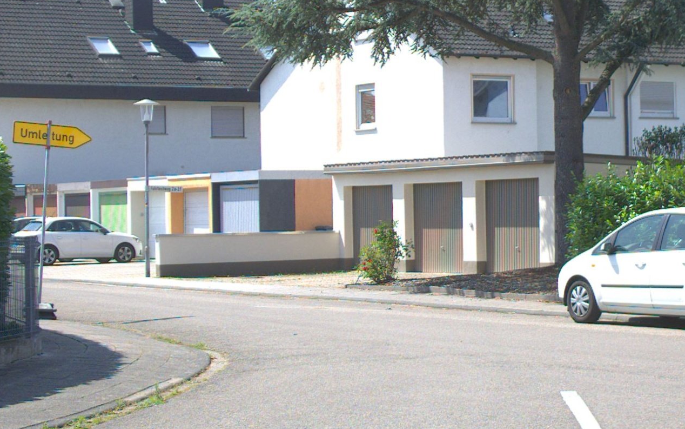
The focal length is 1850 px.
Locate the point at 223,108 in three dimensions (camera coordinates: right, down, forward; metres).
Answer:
(-4.68, -4.15, 73.30)

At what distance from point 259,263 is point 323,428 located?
1291 inches

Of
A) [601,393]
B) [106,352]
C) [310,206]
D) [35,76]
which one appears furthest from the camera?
[35,76]

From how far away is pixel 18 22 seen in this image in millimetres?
72342

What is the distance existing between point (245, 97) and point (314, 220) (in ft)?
72.0

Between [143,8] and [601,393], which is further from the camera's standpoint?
[143,8]

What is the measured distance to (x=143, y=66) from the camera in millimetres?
71823

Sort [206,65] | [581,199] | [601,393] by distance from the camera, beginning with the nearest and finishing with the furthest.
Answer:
[601,393], [581,199], [206,65]

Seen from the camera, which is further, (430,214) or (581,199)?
(430,214)

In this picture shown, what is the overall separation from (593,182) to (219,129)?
39021mm

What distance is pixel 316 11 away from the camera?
114ft

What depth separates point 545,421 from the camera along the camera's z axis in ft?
42.7

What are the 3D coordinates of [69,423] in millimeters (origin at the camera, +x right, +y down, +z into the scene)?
(-2127, 1618, 14471)

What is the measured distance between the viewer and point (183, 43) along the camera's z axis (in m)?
74.6

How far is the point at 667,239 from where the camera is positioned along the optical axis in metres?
24.4

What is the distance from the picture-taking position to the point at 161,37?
244ft

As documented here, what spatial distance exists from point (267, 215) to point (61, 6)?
25.8 meters

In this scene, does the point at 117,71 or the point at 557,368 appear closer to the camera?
the point at 557,368

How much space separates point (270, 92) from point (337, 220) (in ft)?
72.4

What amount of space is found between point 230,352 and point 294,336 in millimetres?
1951

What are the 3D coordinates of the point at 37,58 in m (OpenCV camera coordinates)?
(-11.56, -5.86, 70.24)

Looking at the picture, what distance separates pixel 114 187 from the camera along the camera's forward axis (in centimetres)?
6115

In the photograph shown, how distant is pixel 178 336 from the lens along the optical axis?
2476 cm
